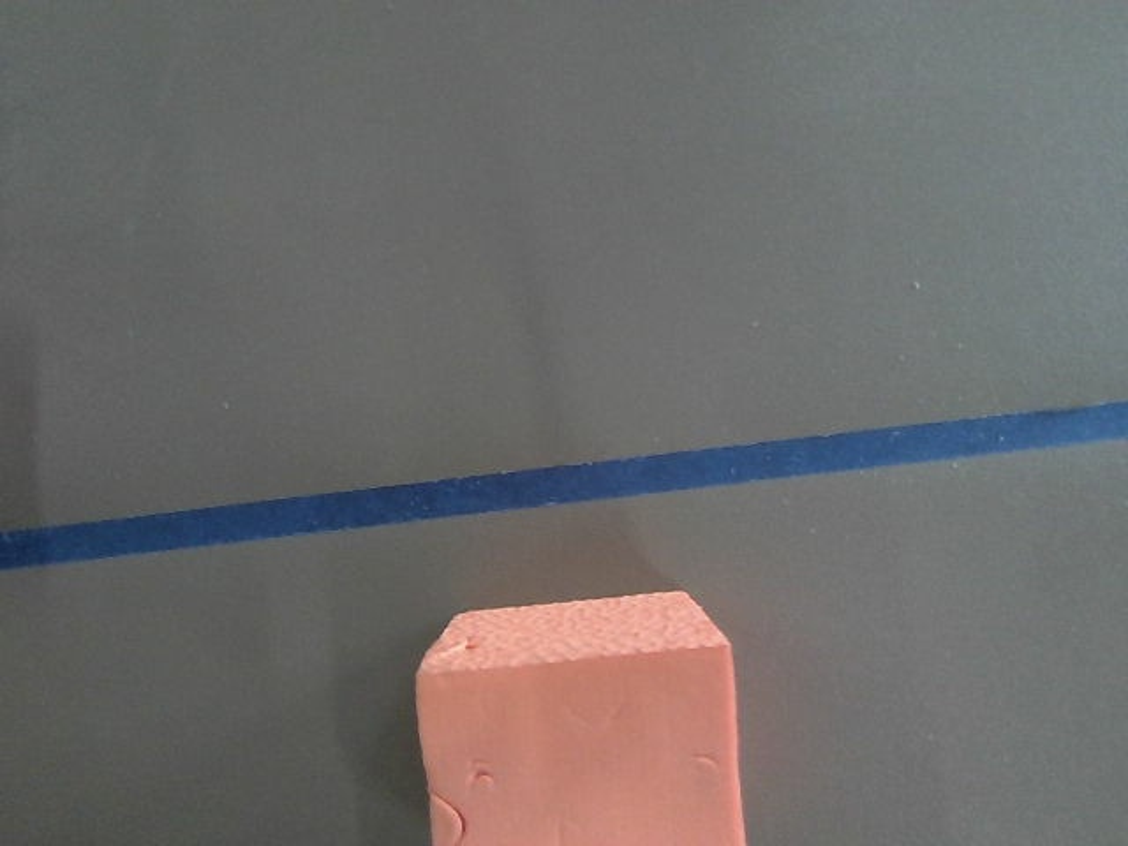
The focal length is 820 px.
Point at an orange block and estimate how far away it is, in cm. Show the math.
Position in the image: (577, 721)
Edge pixels: (421, 738), (736, 716)
Size in pixels = √((736 - 421)² + (738 - 716)²) = 316 px
Physical size ≈ 5.7 cm
Distance from the camera = focal length · physical size / size in pixels = 820 · 5.7 / 316 = 14.8 cm
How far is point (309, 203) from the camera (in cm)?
21.2
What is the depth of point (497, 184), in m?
0.211
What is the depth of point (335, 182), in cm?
21.2
